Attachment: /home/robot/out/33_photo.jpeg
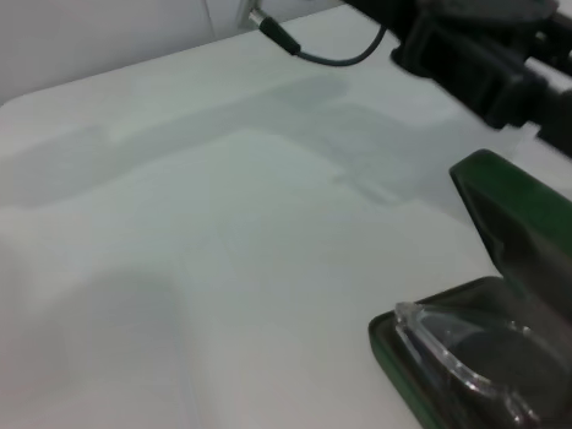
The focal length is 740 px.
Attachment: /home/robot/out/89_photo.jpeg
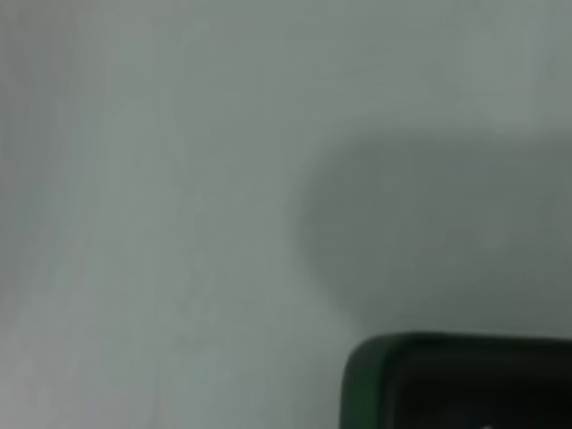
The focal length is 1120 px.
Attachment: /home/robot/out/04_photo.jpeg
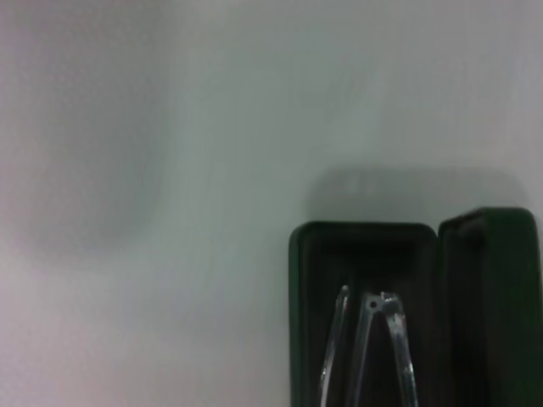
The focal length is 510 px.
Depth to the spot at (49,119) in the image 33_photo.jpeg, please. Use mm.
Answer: It's 634 millimeters away.
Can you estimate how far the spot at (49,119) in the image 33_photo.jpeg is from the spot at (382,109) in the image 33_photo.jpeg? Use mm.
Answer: Just about 291 millimeters.
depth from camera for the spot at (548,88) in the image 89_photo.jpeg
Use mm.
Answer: About 238 millimeters from the camera.
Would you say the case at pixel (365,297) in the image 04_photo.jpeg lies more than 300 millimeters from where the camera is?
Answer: No
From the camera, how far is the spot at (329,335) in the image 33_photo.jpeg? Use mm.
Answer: Depth: 338 millimeters.
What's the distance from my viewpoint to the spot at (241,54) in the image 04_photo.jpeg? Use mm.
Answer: Maybe 239 millimeters.
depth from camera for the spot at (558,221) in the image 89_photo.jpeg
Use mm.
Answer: It's roughly 235 millimeters from the lens.
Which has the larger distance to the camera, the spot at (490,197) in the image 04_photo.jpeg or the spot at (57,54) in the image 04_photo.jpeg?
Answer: The spot at (490,197) in the image 04_photo.jpeg is the more distant one.
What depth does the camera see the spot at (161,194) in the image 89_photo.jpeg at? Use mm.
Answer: About 213 millimeters from the camera.
